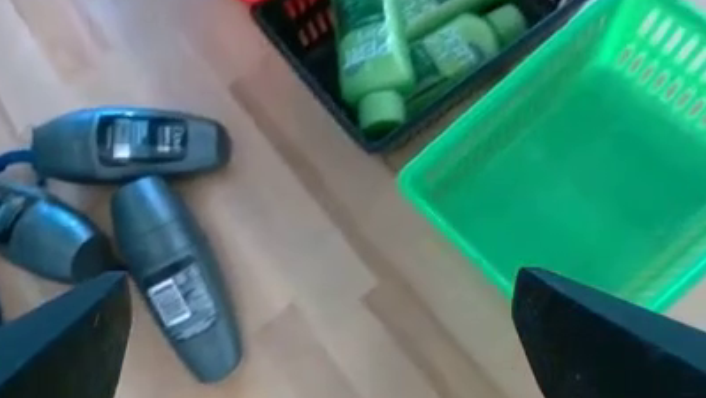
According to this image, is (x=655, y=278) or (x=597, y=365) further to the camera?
(x=655, y=278)

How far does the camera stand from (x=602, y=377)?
0.09m

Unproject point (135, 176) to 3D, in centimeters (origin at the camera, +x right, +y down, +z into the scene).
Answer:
(-12.4, -1.3, 31.6)

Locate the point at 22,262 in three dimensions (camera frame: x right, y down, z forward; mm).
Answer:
(-183, 35, 298)

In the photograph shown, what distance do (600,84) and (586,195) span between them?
0.208 feet

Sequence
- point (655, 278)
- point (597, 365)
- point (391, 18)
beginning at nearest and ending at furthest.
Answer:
1. point (597, 365)
2. point (655, 278)
3. point (391, 18)

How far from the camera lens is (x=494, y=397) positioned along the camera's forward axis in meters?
0.29

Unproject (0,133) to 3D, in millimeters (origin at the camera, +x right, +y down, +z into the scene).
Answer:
(-240, -45, 366)

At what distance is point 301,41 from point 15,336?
292mm

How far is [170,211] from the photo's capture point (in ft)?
0.97

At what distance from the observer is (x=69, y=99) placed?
36.7 centimetres

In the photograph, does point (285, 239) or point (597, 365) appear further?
point (285, 239)

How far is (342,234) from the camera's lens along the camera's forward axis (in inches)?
12.60

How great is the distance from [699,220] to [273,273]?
0.697 feet

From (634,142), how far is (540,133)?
1.79 inches

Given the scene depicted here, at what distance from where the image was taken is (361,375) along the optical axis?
29.7 centimetres

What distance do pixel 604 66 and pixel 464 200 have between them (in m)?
0.10

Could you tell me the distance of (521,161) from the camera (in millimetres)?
319

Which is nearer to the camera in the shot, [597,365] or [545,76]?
[597,365]

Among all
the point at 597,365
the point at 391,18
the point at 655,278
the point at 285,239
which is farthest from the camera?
the point at 285,239

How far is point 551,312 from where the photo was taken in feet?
0.33

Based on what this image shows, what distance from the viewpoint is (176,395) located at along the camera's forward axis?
303mm

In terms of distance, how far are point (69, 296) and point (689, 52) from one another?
0.962ft
